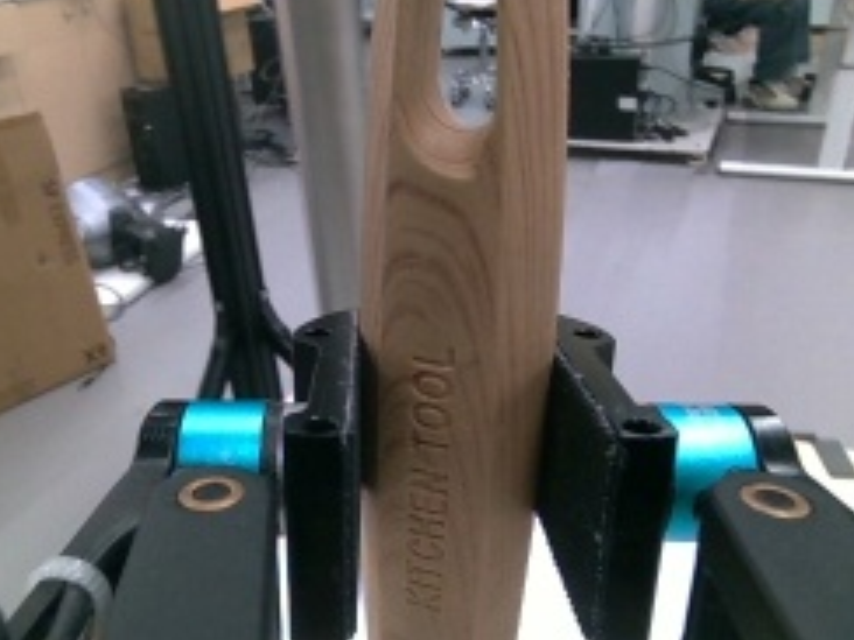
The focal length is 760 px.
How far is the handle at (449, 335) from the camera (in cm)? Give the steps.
True size ≈ 2.3 cm
Opposite edges: (365, 331), (554, 340)
Size in the image = √((554 - 365)² + (340 - 331)²) = 189 px
Depth = focal length · true size / size in the image = 760 · 2.3 / 189 = 9.2 cm
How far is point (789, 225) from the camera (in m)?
2.42
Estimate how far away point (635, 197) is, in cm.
273.5
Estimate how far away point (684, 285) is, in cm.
215.1
